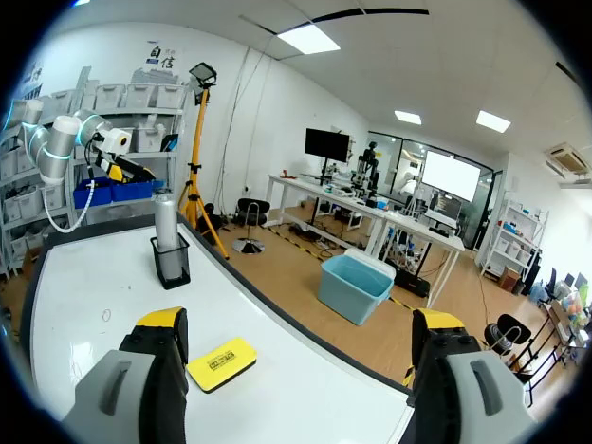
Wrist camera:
Say how far point <143, 221> is from point <439, 323>.
[A] 861 mm [B] 1478 mm
[A]
Say how far point <279, 349> is from point <282, 290>.
[A] 700 mm [B] 1376 mm
[B]
Say how far point <455, 267> is from point <287, 235>.
[A] 1161 mm [B] 731 mm [C] 1843 mm [D] 2926 mm
[D]
Which sits in front relative to the camera, point <287, 235> or point <143, 221>?
[A] point <287, 235> [B] point <143, 221>
[B]
In terms of distance from the camera, by what margin does point <279, 349> exceed point <439, 323>?
[A] 407 mm [B] 234 mm
[B]
Camera-to-point <198, 381> range?
[A] 364 mm [B] 181 mm [C] 731 mm
[B]
Is point <455, 267> further away from the camera than point <282, 290>?
[A] No [B] Yes
[B]
